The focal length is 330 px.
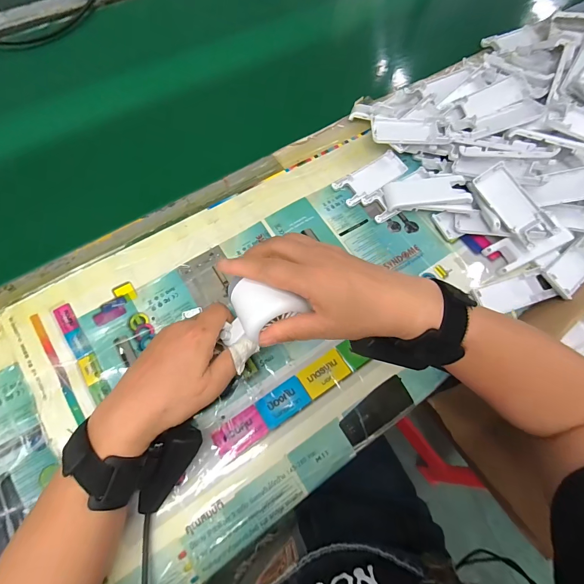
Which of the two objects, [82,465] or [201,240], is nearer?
[82,465]

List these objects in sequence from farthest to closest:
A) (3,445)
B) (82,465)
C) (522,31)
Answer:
(522,31)
(3,445)
(82,465)

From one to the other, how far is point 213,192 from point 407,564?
40.6 centimetres

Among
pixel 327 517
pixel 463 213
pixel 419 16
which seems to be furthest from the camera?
pixel 419 16

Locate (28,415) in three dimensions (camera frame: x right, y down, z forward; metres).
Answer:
(-0.256, 0.119, 0.315)

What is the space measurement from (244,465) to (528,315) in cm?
36.3

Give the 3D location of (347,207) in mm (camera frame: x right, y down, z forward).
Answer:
(71, -111, 429)

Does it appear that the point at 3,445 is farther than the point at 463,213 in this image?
No

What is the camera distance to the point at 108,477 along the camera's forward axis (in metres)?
0.229

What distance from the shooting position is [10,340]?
12.97 inches

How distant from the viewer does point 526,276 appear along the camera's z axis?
41.2cm

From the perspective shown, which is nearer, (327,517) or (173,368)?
(173,368)

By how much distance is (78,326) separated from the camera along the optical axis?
344 mm

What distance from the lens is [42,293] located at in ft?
1.138

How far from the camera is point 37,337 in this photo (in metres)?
0.334

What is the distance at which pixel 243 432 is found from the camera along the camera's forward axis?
1.090ft

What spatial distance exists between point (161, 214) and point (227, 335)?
0.672 ft

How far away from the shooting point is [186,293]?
37.4 cm

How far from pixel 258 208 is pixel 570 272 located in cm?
39.3

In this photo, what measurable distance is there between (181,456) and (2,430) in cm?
18.3

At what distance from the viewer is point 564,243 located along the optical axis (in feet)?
1.339

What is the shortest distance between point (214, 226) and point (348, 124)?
0.832 ft

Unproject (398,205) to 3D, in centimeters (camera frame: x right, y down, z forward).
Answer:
(13.3, -11.0, 41.5)
